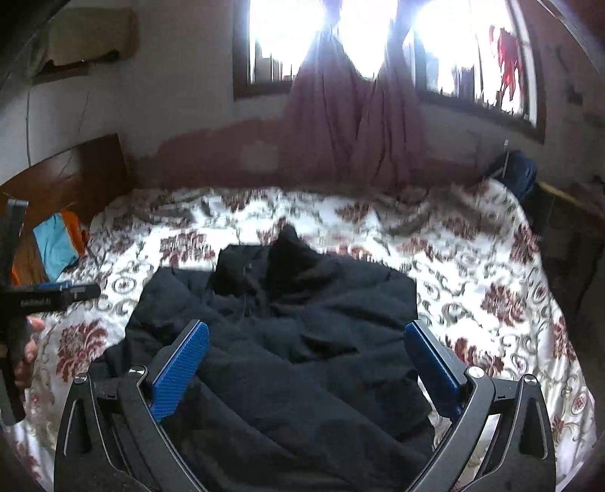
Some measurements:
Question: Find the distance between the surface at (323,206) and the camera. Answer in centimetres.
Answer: Depth: 82.6 centimetres.

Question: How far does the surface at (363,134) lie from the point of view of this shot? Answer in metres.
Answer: That's 0.903 metres.

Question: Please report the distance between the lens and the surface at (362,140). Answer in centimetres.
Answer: 91.9 centimetres from the camera.

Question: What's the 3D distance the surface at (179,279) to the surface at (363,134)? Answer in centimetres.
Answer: 91.8 centimetres

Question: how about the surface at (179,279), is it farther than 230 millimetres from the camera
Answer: Yes.

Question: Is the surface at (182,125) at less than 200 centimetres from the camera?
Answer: Yes.

